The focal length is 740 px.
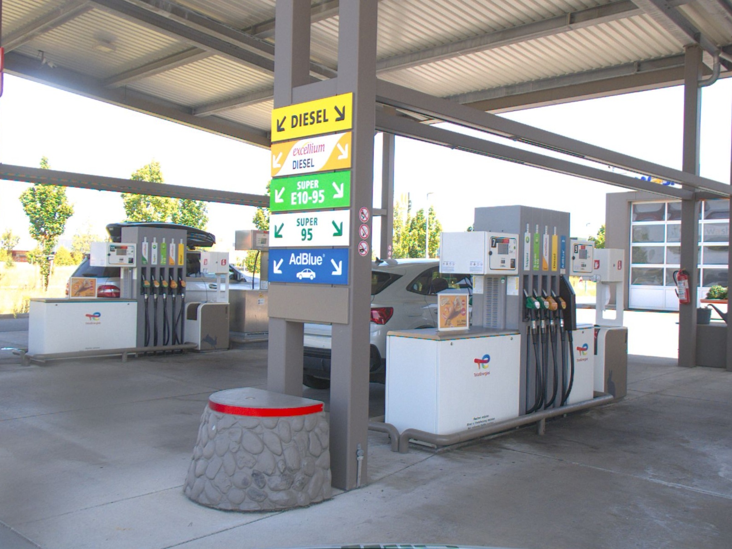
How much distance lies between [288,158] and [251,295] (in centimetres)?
807

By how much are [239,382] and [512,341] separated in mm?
4249

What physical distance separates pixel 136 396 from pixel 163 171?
21114 millimetres

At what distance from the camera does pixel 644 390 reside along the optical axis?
29.9 ft

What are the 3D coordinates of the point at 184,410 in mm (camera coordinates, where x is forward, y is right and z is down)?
(7633, -1879, 1339)

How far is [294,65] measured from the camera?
5.41 meters

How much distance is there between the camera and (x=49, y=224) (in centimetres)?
3094

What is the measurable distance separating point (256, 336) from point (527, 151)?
7.10m

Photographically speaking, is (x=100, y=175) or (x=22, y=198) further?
(x=22, y=198)

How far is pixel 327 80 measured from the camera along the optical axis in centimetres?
513

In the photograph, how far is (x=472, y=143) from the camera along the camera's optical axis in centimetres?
706

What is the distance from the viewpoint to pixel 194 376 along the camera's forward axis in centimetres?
983

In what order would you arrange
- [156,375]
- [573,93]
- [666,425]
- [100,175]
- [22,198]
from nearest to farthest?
[666,425] < [156,375] < [100,175] < [573,93] < [22,198]

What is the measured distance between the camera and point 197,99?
18.1 meters

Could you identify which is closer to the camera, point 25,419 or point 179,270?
point 25,419

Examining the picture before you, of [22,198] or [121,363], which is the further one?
[22,198]

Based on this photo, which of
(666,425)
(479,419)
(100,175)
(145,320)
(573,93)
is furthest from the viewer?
(573,93)

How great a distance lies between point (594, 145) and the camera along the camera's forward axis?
739cm

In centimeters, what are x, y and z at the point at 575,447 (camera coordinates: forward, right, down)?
(624, 177, 138)

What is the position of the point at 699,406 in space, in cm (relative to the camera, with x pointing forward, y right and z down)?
(808, 364, 137)

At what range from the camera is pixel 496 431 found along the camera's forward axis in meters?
6.13

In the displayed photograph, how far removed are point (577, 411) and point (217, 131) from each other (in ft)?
45.9

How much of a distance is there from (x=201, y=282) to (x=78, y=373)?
14.6 feet
